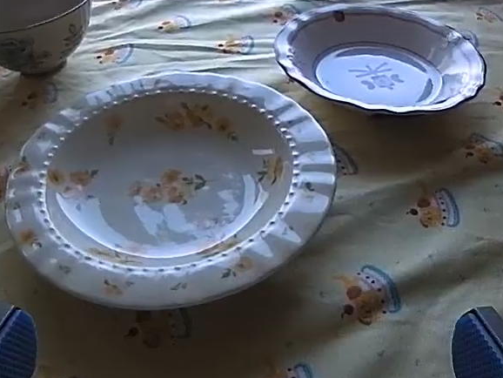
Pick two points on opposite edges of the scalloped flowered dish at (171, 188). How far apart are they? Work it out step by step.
Real span ≈ 20.0 cm
Edges: (12, 233), (329, 146)
Span in pixels = √((329 − 12)² + (233 − 146)²) = 329 px
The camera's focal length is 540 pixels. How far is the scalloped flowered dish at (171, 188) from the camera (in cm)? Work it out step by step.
Distance = focal length × real span / span in pixels = 540 × 20.0 / 329 = 32.8 cm
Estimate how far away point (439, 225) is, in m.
0.33
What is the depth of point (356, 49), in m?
0.48
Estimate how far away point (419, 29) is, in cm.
47.4
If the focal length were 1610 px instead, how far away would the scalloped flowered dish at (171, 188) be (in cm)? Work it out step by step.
Distance = focal length × real span / span in pixels = 1610 × 20.0 / 329 = 97.9 cm
